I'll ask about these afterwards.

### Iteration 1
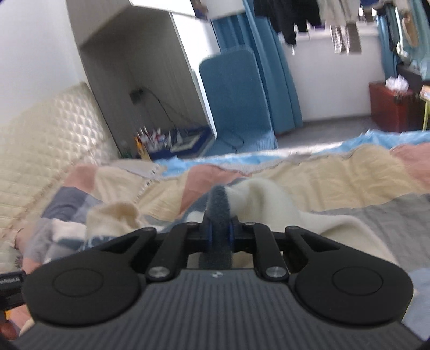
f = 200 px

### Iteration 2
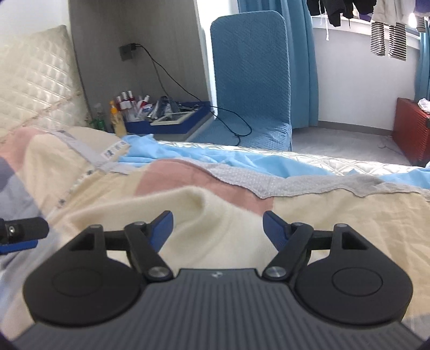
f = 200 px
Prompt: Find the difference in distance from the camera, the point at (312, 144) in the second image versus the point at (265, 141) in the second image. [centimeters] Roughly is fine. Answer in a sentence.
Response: The point at (312, 144) in the second image sits 72 centimetres further back.


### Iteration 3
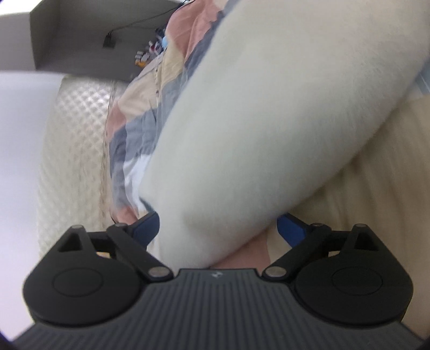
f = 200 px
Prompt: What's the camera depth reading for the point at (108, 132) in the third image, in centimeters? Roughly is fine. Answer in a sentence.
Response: The point at (108, 132) in the third image sits about 75 centimetres away.

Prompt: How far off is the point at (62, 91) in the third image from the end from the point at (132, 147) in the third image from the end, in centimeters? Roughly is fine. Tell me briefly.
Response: Best guess: 56 centimetres.

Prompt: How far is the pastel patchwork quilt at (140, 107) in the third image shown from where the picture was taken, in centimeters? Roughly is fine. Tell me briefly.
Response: 62 centimetres or so.

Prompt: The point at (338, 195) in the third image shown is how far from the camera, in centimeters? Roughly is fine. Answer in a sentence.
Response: It's roughly 11 centimetres from the lens.

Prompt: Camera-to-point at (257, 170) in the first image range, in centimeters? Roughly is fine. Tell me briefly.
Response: Around 52 centimetres.

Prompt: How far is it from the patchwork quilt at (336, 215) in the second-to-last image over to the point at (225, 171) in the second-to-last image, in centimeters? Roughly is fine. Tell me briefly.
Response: About 16 centimetres.

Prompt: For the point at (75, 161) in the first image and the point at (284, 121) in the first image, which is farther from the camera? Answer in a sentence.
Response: The point at (284, 121) in the first image is further.

